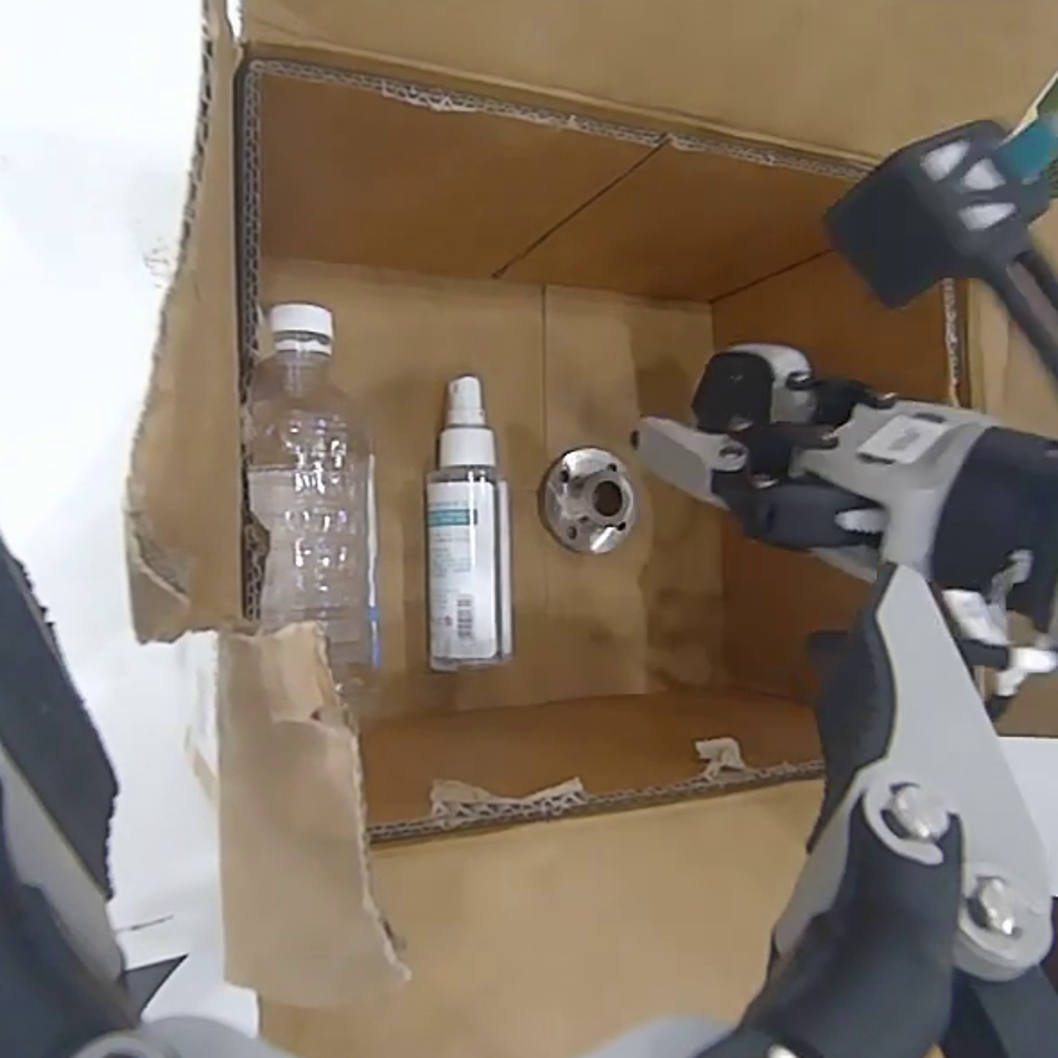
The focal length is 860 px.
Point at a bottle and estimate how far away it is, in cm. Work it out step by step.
Location: (470, 571)
Edges: (464, 377), (471, 665)
Span in the image = √((471 − 464)² + (665 − 377)²) = 288 px
Actual span ≈ 13.8 cm
Depth = focal length × actual span / span in the image = 860 × 13.8 / 288 = 41.2 cm
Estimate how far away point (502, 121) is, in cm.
29.1
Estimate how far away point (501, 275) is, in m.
0.442
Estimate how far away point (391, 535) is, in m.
0.422
